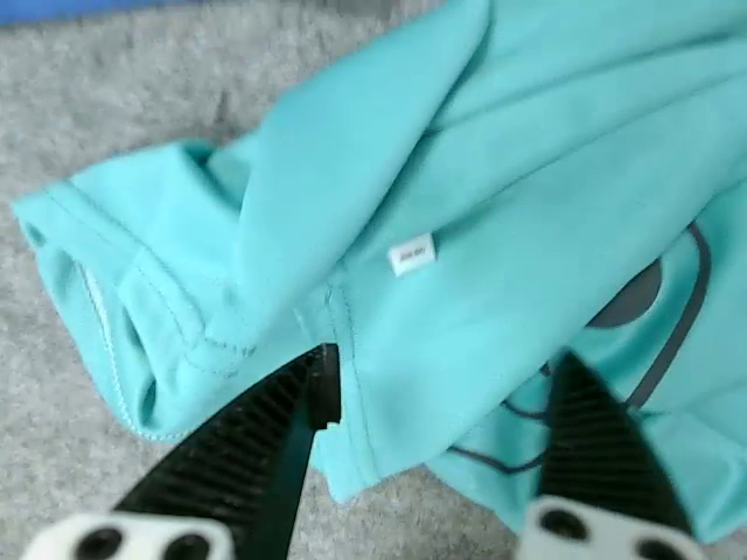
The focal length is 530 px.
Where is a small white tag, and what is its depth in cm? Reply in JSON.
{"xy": [411, 252], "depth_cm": 15.4}
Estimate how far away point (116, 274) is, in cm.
18.0
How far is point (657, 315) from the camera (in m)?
0.153
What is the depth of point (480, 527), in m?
0.219
